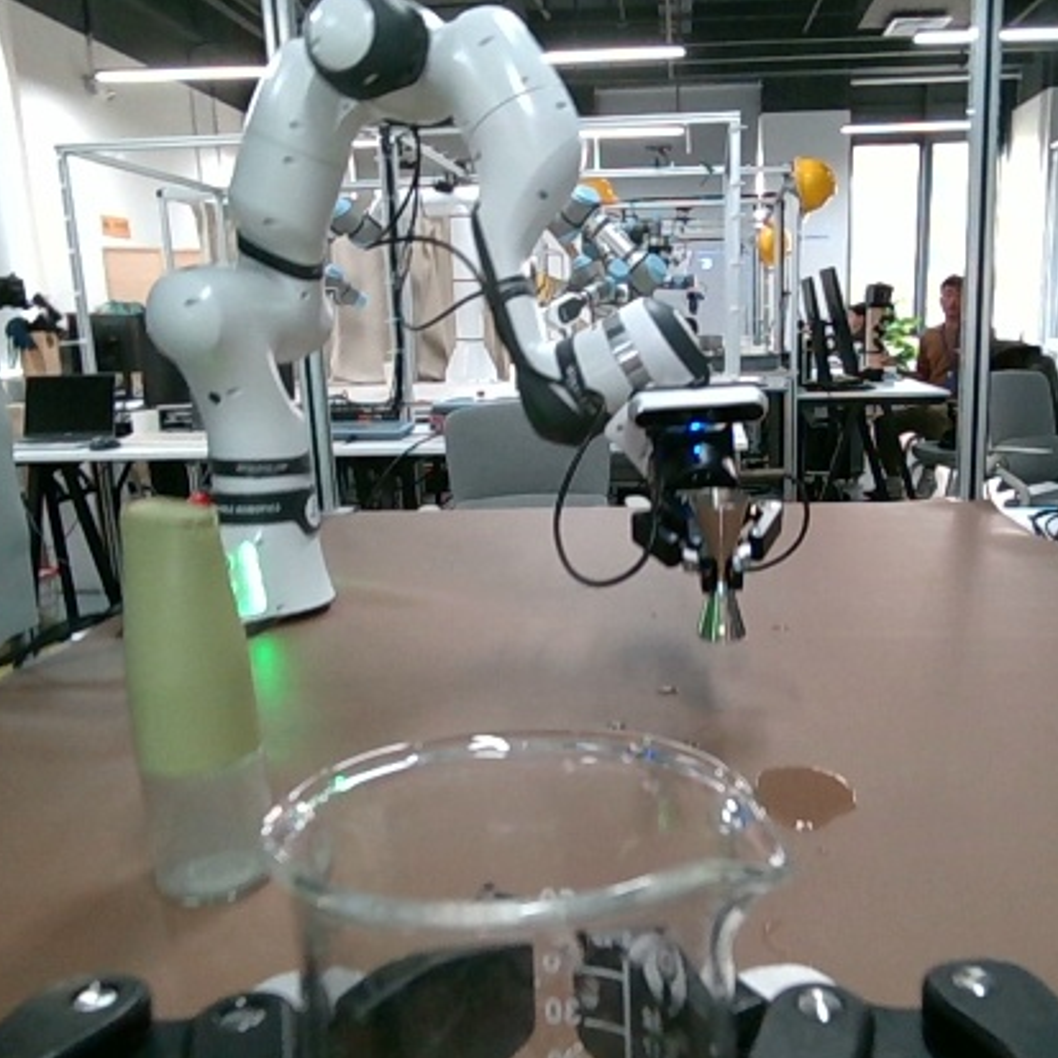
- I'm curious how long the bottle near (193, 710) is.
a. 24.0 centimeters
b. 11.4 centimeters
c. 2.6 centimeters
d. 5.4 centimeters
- a
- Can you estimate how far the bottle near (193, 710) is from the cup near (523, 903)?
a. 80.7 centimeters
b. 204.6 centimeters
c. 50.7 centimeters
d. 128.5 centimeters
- c
